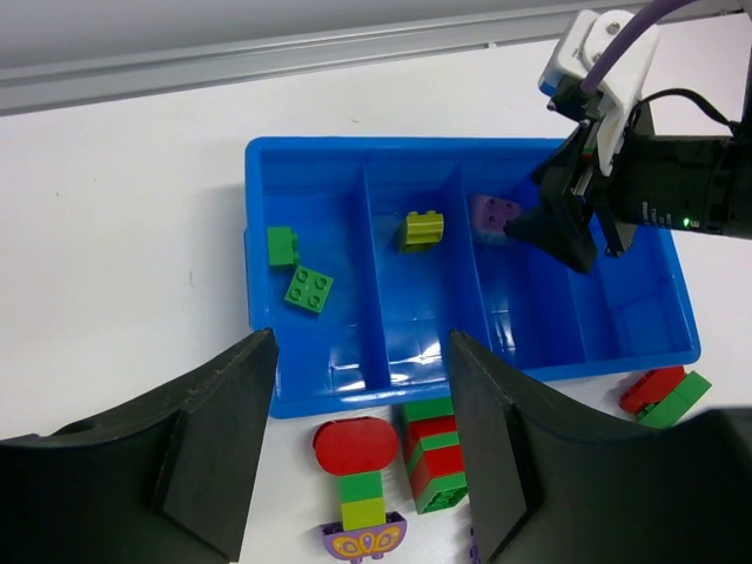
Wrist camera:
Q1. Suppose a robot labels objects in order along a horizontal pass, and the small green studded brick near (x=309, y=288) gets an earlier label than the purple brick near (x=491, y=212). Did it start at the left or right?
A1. Left.

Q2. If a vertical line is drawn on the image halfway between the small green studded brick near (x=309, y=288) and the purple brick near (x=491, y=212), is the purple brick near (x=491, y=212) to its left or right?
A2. Right.

